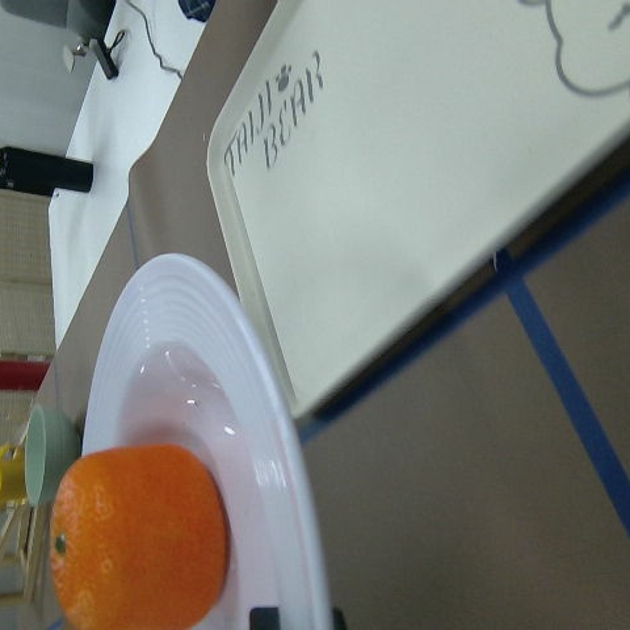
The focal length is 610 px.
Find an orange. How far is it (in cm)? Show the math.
Location: (137, 554)
Edges: (51, 537), (227, 537)
Span in pixels = 227 − 51 = 176 px
Physical span ≈ 5.9 cm
Distance = focal length × physical span ÷ span in pixels = 610 × 5.9 ÷ 176 = 20.4 cm
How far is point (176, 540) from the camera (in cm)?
19.8
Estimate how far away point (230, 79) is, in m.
0.526
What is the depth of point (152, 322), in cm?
21.8
